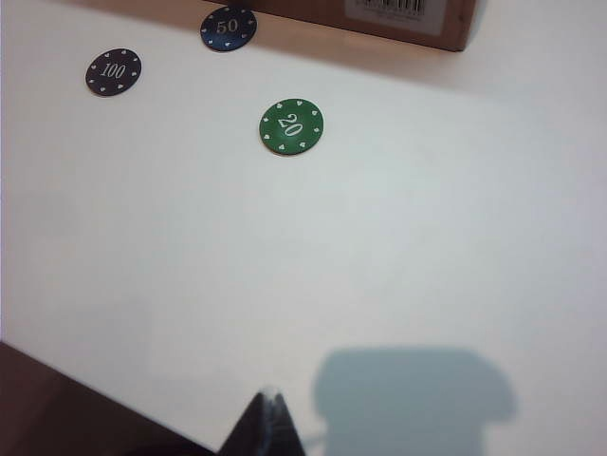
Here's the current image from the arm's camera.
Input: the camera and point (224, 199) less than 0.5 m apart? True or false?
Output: True.
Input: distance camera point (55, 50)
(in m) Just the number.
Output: 0.312
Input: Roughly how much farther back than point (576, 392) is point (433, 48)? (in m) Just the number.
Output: 0.079
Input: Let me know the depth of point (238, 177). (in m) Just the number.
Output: 0.252
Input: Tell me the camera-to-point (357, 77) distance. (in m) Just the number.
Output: 0.267
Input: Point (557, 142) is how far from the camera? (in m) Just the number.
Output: 0.233
